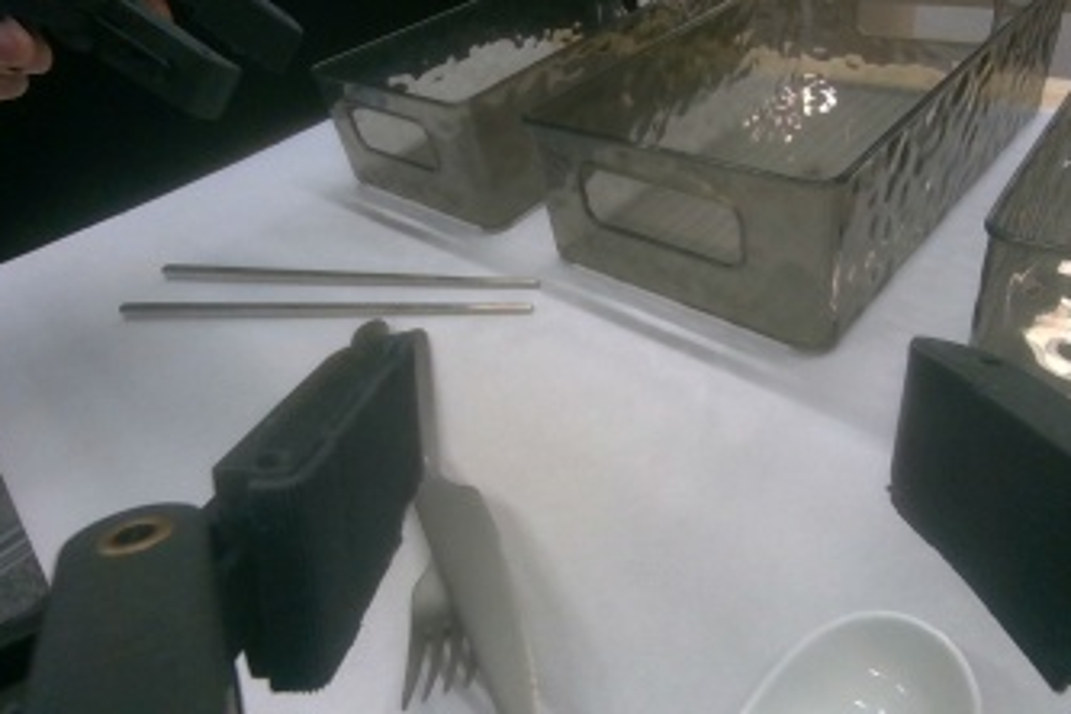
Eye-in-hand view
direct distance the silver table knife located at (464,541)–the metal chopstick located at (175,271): 312 mm
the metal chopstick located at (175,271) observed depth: 417 mm
